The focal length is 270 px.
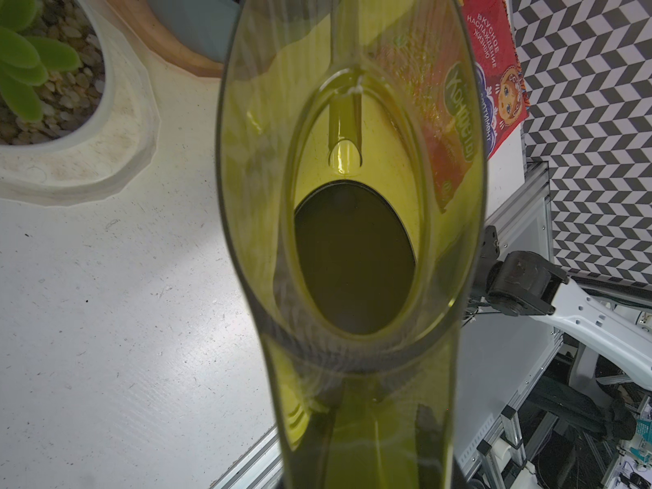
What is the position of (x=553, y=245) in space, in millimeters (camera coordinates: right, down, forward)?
(558, 1, 633)

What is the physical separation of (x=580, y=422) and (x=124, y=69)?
177.8 cm

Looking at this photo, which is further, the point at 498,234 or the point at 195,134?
the point at 498,234

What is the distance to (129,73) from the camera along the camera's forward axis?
22.6 cm

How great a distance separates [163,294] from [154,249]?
41 mm

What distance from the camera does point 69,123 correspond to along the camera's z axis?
162 millimetres

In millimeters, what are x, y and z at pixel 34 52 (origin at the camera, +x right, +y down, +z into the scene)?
(-136, -84, 145)

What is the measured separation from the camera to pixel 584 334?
0.33 meters

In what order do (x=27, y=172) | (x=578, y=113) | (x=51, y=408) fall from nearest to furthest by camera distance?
(x=27, y=172) < (x=51, y=408) < (x=578, y=113)

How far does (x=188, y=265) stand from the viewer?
28.0 cm

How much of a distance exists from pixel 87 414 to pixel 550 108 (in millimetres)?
804

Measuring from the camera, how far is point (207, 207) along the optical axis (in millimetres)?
279

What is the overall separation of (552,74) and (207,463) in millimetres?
787

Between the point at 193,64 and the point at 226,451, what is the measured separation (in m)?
0.39

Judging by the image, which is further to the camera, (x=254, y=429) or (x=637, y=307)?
(x=637, y=307)

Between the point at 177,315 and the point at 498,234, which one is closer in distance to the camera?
the point at 177,315

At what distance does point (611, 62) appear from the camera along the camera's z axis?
1.378ft

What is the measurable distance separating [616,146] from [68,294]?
0.79 m

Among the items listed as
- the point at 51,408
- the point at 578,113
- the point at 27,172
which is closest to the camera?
the point at 27,172

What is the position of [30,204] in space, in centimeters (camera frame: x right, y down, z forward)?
(-21.8, -2.7, 22.2)

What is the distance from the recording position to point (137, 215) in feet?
0.83

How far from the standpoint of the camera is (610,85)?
0.43 metres

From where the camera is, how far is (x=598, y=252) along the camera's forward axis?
1.845 feet
